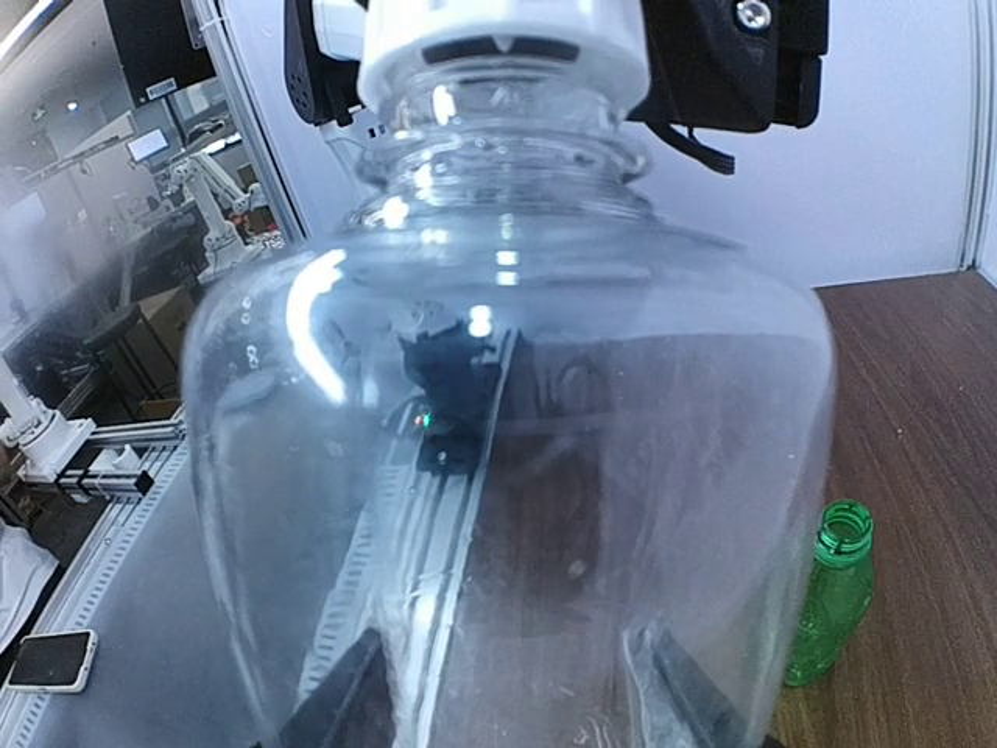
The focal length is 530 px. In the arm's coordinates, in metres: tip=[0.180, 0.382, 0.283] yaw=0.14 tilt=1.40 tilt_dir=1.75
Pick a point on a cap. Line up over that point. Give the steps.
Cap: at (499, 38)
Going straight down, the gripper lands: below the picture
Error right in the picture ≈ 0.020 m
Error up in the picture ≈ 0.007 m
Picture right, in the arm's axes = (cos(yaw), sin(yaw)) = (cos(0.14), sin(0.14)) = (0.990, 0.140)
Picture up, in the arm's axes = (-sin(yaw), cos(yaw)) = (-0.140, 0.990)
Move = error right · picture right + error up · picture up = 0.020 · (0.990, 0.140) + 0.007 · (-0.140, 0.990) = (0.019, 0.010) m
Target = tip + move = (0.180, 0.382) + (0.019, 0.010) = (0.199, 0.392) m
Length of the move = √(0.019² + 0.010²) = 0.021 m
Lined up already (within 0.02 m)? 0.021 ≥ 0.02, so no
